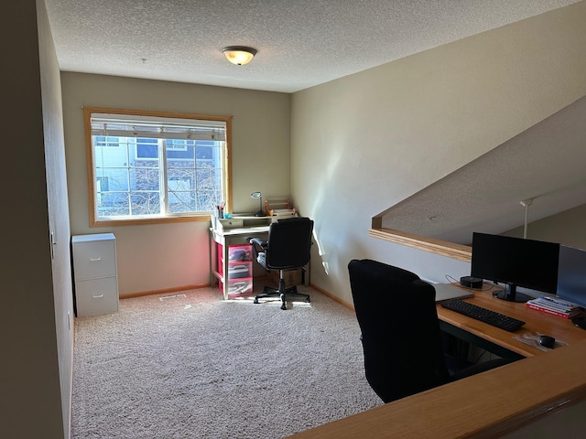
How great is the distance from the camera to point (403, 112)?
3211mm

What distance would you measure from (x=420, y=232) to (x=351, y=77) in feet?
5.68

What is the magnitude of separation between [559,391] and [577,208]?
4.47 metres

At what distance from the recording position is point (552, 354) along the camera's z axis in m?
0.89

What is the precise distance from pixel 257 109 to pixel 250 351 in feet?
9.54

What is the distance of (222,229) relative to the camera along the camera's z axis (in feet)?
14.6

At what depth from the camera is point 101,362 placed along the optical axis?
119 inches

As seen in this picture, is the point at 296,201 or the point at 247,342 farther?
the point at 296,201

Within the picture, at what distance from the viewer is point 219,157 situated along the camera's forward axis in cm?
478

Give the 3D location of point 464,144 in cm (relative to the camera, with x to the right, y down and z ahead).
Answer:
(116, -51, 268)

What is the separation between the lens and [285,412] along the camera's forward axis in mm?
2420

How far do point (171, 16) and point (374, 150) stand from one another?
201 centimetres

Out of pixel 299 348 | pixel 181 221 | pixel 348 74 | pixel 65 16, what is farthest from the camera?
pixel 181 221

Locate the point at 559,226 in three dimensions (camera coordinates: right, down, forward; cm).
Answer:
(302, 8, 448)

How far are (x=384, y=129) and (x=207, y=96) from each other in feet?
7.07

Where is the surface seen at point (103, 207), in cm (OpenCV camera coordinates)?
(-204, -13, 425)

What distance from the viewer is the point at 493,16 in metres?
2.23

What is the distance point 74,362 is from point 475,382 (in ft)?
10.2

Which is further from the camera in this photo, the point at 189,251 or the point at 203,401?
the point at 189,251

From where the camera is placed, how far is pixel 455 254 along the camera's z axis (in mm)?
2768

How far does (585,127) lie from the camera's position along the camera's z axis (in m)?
2.33

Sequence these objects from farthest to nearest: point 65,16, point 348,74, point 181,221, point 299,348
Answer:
point 181,221 → point 348,74 → point 299,348 → point 65,16

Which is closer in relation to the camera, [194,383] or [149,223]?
[194,383]
